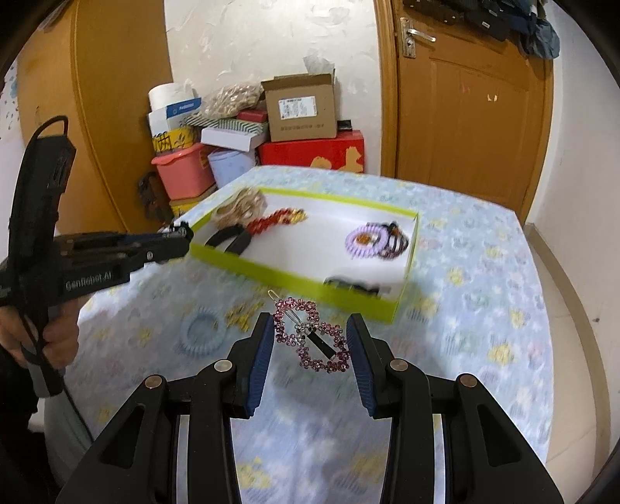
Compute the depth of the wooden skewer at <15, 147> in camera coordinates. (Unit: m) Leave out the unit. Wooden skewer not visible.
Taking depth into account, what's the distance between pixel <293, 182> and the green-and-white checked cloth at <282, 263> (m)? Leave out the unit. Not visible.
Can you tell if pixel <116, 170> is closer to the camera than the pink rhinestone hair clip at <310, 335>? No.
